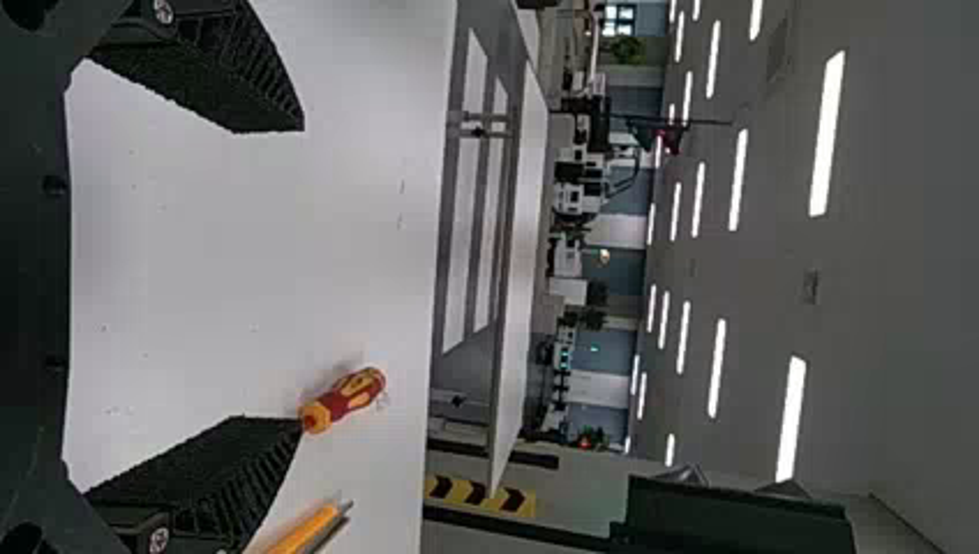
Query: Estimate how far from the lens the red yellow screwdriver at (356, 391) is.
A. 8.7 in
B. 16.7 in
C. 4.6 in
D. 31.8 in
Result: B
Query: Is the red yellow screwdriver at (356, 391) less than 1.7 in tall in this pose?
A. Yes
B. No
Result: A
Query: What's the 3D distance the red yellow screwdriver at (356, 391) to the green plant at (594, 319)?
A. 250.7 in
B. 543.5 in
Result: B
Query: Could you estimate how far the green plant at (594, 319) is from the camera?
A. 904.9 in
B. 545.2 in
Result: B
